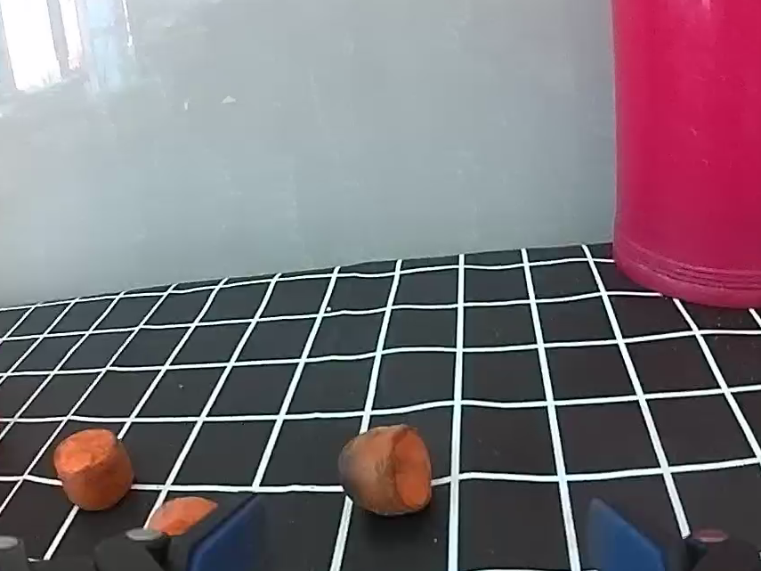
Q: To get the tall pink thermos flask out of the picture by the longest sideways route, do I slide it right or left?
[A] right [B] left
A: [B] left
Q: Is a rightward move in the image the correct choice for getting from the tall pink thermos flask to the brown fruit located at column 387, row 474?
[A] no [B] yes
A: [A] no
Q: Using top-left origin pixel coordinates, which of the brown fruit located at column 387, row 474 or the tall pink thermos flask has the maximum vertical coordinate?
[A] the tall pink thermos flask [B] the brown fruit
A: [B] the brown fruit
